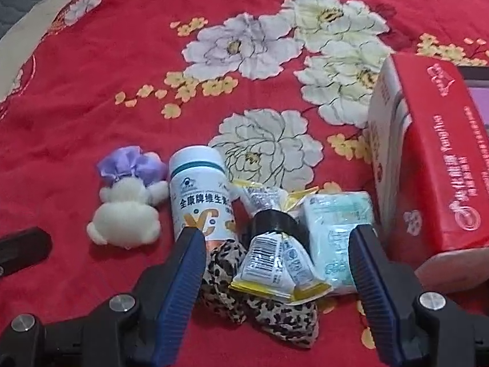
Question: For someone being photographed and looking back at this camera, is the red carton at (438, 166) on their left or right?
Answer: left

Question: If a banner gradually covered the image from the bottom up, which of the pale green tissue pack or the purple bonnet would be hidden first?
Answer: the pale green tissue pack

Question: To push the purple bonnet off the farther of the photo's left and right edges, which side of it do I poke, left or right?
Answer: left

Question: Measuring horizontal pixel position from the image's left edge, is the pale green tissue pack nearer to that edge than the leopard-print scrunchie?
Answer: no

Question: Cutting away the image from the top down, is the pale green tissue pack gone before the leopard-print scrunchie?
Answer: yes

